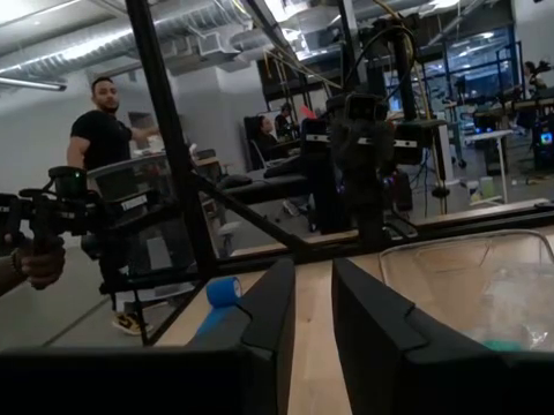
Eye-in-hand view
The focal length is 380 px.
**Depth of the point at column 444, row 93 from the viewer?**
493.1 centimetres

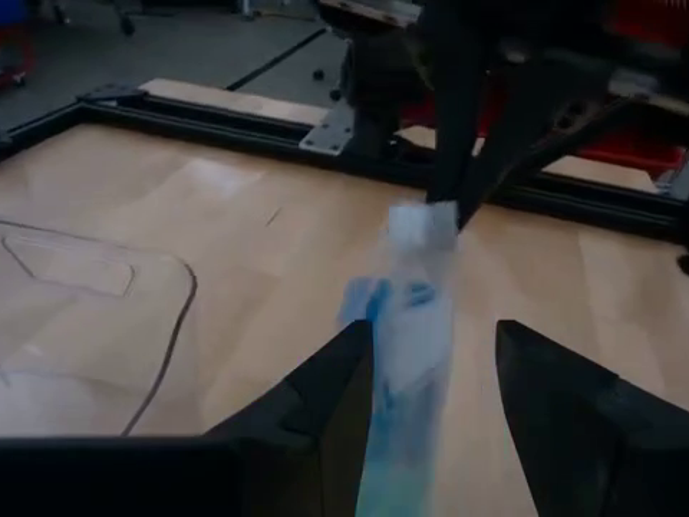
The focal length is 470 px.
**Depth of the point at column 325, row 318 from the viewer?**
35.6 centimetres

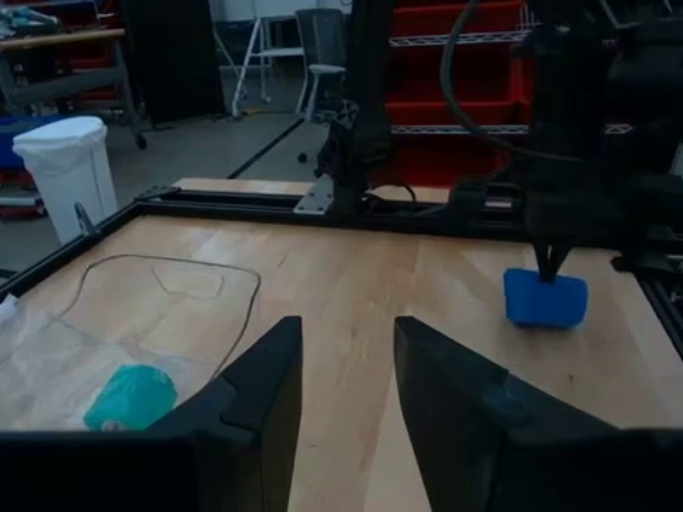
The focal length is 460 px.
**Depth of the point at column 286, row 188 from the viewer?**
83.8 centimetres

